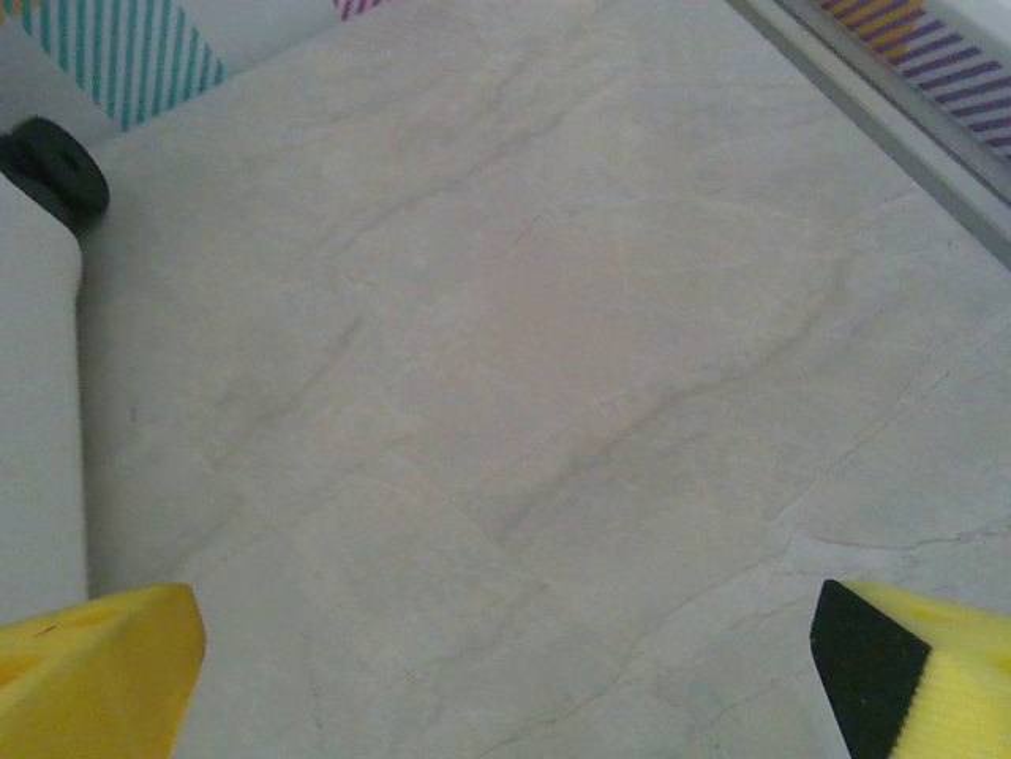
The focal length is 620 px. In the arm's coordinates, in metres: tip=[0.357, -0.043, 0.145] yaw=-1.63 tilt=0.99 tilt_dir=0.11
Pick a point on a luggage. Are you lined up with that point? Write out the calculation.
Luggage: pixel (35, 429)
Spot straight below the gripper: (605, 675)
Gap right in the image ≈ -0.217 m
Gap up in the image ≈ 0.091 m
Image right, in the arm's axes = (cos(yaw), sin(yaw)) = (cos(-1.63), sin(-1.63)) = (-0.059, -0.998)
Image up, in the arm's axes = (-sin(yaw), cos(yaw)) = (0.998, -0.059)
Move = gap right · image right + gap up · image up = -0.217 · (-0.059, -0.998) + 0.091 · (0.998, -0.059) = (0.104, 0.211) m
New position = tip + move = (0.357, -0.043) + (0.104, 0.211) = (0.461, 0.168) m
Length of the move = √(0.104² + 0.211²) = 0.235 m
Lined up (within 0.02 m)? 0.235 ≥ 0.02, so no
